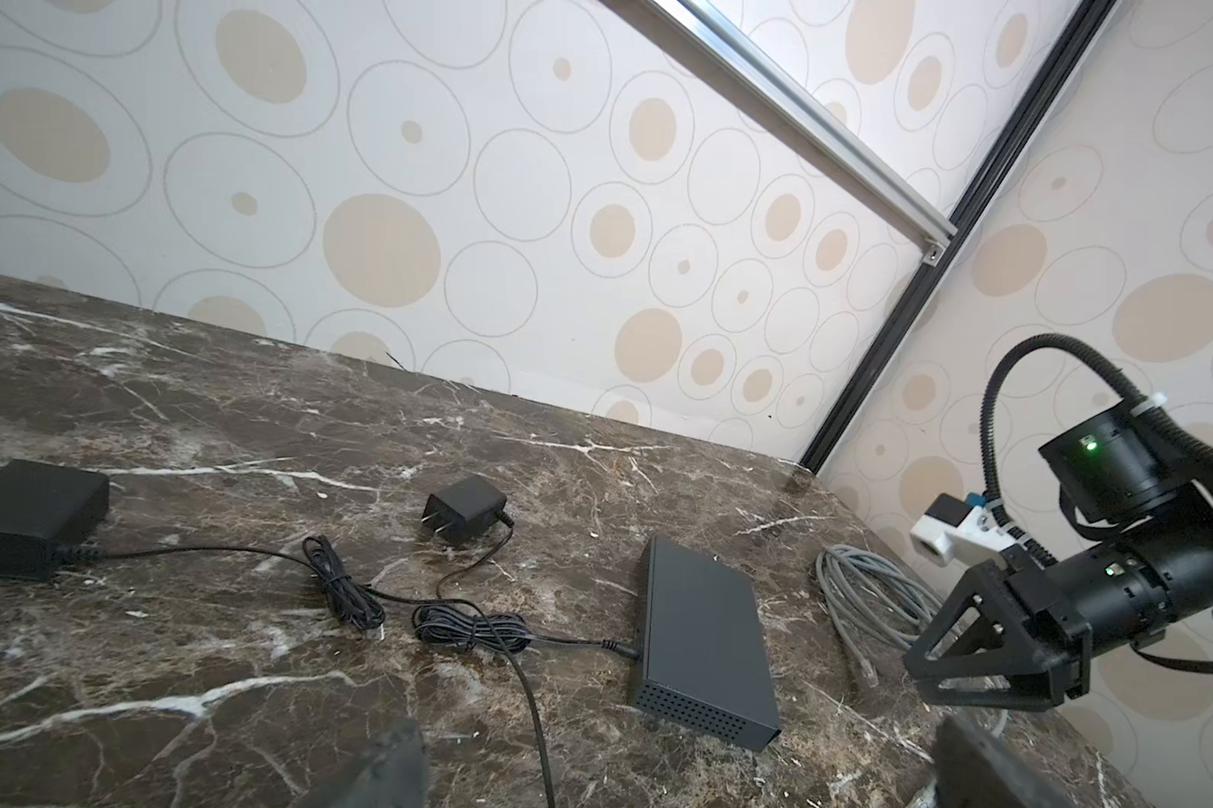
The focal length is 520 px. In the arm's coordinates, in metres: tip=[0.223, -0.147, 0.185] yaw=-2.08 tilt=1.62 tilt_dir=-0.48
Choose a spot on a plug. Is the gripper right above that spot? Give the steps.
Plug: at (468, 507)
Going straight down, the gripper lands: below the image
Offset right in the image ≈ -0.088 m
Offset up in the image ≈ 0.267 m
Image right, in the arm's axes = (cos(yaw), sin(yaw)) = (cos(-2.08), sin(-2.08)) = (-0.487, -0.873)
Image up, in the arm's axes = (-sin(yaw), cos(yaw)) = (0.873, -0.487)
Move = offset right × image right + offset up × image up = -0.088 × (-0.487, -0.873) + 0.267 × (0.873, -0.487) = (0.276, -0.053) m
New position = tip + move = (0.223, -0.147) + (0.276, -0.053) = (0.499, -0.200) m
Length of the move = √(0.276² + (-0.053)²) = 0.281 m
Lined up (within 0.02 m)? 0.281 ≥ 0.02, so no
